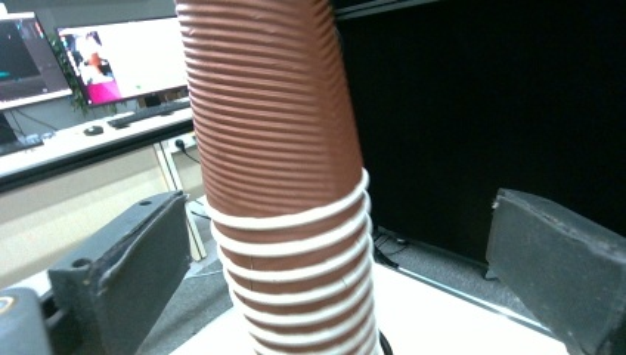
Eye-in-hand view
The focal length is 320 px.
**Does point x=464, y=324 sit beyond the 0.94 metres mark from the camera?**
no

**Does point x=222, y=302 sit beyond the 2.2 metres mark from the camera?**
no

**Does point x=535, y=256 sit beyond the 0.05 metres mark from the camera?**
yes

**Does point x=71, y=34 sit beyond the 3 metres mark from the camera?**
no

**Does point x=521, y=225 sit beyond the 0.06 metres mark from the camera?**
yes

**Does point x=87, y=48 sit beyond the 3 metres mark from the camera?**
no

